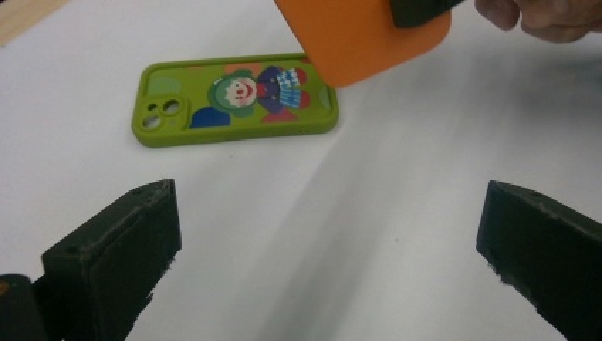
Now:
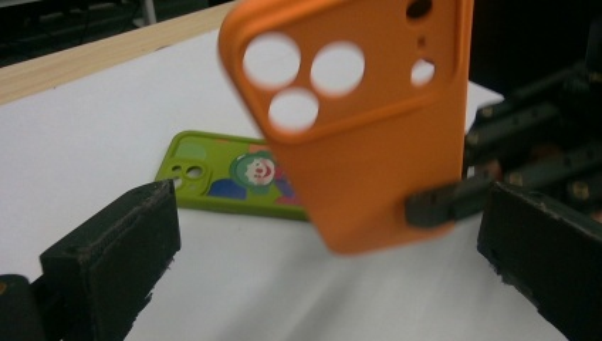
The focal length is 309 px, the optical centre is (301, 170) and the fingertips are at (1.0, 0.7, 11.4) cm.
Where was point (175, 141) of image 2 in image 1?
[144, 77]
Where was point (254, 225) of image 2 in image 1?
[246, 149]
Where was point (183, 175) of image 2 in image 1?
[161, 112]
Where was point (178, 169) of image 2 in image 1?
[154, 108]
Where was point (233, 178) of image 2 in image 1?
[213, 105]
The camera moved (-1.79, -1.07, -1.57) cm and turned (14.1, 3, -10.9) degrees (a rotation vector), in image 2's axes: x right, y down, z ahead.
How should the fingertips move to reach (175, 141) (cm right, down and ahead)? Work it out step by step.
Match in image 1: (144, 77)
Lens distortion: small
With the camera's turn undone = (144, 77) rotated by (-14.1, -3, 10.9) degrees = (145, 126)
Disparity in x = 145 - 175 = -30 px
Pixels from centre = 145 - 301 = -156 px
Depth = (focal length * move right - pixels from centre * move ahead) / disparity = (309 * (-1.79) - (-156) * (-1.57)) / (-30) = (-553.11 - 244.92) / (-30) = -798.03 / (-30) = 26.6 cm
Right of the camera = (x - centre x) * depth / focal length = (175 - 301) * 26.6 / 309 = -10.8 cm
Down from the camera = (y - centre y) * depth / focal length = (141 - 170) * 26.6 / 309 = -2.5 cm
Offset = (right, down, depth) - fingertips = (-10.8, -2.5, 26.6) - (1.0, 0.7, 11.4) = (-11.8, -3.2, 15.2) cm
Between the fingers? no
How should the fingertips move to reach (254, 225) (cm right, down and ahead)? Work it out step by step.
Match in image 1: (246, 149)
Lens distortion: small
With the camera's turn undone = (246, 149) rotated by (-14.1, -3, 10.9) degrees = (226, 213)
Disparity in x = 226 - 254 = -28 px
Pixels from centre = 226 - 301 = -75 px
Depth = (focal length * move right - pixels from centre * move ahead) / disparity = (309 * (-1.79) - (-75) * (-1.57)) / (-28) = (-553.11 - 117.75) / (-28) = -670.86 / (-28) = 24.0 cm
Right of the camera = (x - centre x) * depth / focal length = (254 - 301) * 24.0 / 309 = -3.7 cm
Down from the camera = (y - centre y) * depth / focal length = (225 - 170) * 24.0 / 309 = 4.3 cm
Offset = (right, down, depth) - fingertips = (-3.7, 4.3, 24.0) - (1.0, 0.7, 11.4) = (-4.7, 3.6, 12.6) cm
Between the fingers? no
